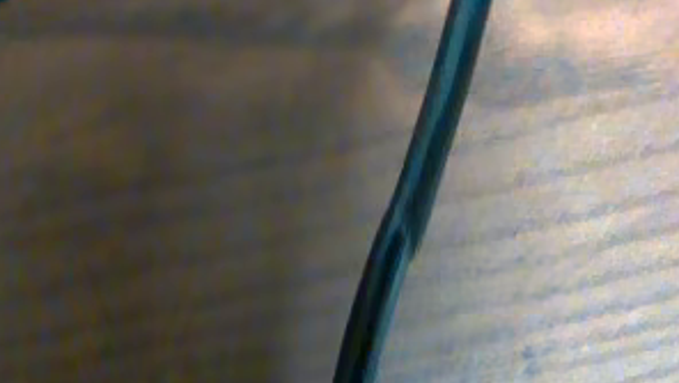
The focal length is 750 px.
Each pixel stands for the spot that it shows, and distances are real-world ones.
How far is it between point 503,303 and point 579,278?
0.040ft

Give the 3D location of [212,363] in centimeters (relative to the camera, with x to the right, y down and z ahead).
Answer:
(-1.6, 2.2, 9.4)

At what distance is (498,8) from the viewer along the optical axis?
0.106m

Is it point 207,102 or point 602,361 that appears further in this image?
point 602,361

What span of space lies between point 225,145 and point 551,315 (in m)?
0.053

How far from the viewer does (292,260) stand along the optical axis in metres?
0.097

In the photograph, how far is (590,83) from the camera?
0.111 m

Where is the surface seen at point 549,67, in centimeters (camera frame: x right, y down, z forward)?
(2.8, -1.7, 10.9)

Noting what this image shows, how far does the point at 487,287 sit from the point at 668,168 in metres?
0.033

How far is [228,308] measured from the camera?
0.094 m

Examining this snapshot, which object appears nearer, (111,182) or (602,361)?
(111,182)

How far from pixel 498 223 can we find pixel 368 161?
0.069 ft

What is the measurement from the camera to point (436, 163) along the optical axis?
0.331 ft

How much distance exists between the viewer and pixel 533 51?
108mm

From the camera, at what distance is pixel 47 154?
0.283 ft

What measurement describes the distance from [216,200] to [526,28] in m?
0.049

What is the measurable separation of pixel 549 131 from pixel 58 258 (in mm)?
69

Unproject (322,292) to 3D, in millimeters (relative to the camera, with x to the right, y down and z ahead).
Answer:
(-3, 13, 99)

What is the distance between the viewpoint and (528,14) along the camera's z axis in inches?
4.22

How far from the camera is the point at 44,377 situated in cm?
8.7
